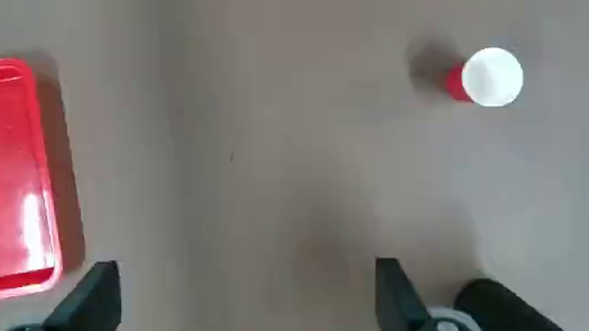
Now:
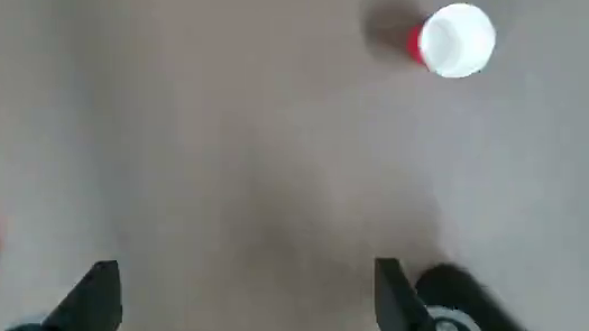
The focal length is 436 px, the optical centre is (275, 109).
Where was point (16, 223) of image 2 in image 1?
[103, 227]
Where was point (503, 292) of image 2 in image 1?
[534, 305]
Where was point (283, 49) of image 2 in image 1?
[341, 84]
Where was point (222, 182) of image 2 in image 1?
[286, 196]
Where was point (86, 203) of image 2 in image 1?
[166, 211]
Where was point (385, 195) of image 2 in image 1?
[427, 212]
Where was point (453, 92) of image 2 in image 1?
[485, 124]
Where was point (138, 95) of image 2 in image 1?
[218, 118]
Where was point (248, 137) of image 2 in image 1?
[310, 157]
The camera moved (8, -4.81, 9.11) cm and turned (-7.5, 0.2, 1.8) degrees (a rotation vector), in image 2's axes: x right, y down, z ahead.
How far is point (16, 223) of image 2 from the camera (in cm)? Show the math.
Match in image 1: (103, 227)
Lens distortion: small
Without the rotation = (103, 227) rotated by (7.5, -0.2, -1.8) degrees = (109, 173)
Disparity in x = 109 - 16 = 93 px
Pixels from centre = 109 - 275 = -166 px
Depth = (focal length * move right - pixels from centre * move ahead) / disparity = (436 * 8 - (-166) * 9.11) / 93 = (3488 - (-1512.26)) / 93 = 5000.26 / 93 = 53.8 cm
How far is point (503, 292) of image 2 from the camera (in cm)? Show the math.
Match in image 1: (534, 305)
Lens distortion: small
Without the rotation = (534, 305) rotated by (7.5, -0.2, -1.8) degrees = (525, 232)
Disparity in y = 232 - 292 = -60 px
Pixels from centre = 232 - 109 = 123 px
Depth = (focal length * move down - pixels from centre * move ahead) / disparity = (436 * (-4.81) - 123 * 9.11) / (-60) = (-2097.16 - 1120.53) / (-60) = -3217.69 / (-60) = 53.6 cm
